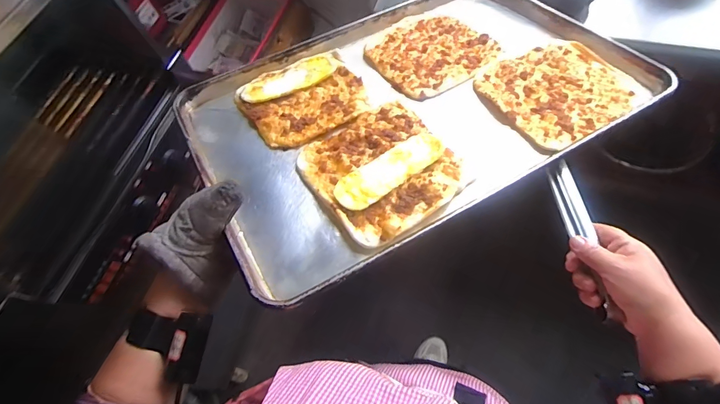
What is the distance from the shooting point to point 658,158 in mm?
1205

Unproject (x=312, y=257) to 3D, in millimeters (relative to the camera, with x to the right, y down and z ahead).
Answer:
(-52, 62, 428)

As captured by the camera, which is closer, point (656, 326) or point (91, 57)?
point (656, 326)

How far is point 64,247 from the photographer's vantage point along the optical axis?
2.269ft

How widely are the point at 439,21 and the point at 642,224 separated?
1.054 metres

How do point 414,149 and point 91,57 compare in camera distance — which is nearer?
point 414,149

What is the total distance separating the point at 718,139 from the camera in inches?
44.40

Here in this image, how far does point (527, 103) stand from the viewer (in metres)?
0.527

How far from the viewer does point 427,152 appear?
0.482m

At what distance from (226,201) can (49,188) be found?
541 mm

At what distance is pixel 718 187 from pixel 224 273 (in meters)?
1.398

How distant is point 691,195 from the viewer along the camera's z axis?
1182 millimetres

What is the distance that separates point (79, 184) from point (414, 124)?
0.639 meters

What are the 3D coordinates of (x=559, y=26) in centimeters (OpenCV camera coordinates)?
(32.0, -28.2, 62.2)

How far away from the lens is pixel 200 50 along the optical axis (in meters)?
0.974

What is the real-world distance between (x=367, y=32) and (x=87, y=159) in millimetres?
581

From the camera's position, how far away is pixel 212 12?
0.986 metres

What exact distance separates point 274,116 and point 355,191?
18.2cm

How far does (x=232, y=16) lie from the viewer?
40.51 inches

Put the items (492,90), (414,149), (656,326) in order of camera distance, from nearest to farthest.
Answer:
(656,326)
(414,149)
(492,90)

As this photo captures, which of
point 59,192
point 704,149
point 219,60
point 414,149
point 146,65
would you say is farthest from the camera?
point 704,149

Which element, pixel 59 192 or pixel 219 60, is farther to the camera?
pixel 219 60

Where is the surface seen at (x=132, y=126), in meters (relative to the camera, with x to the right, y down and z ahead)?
(-0.452, -0.150, 0.774)
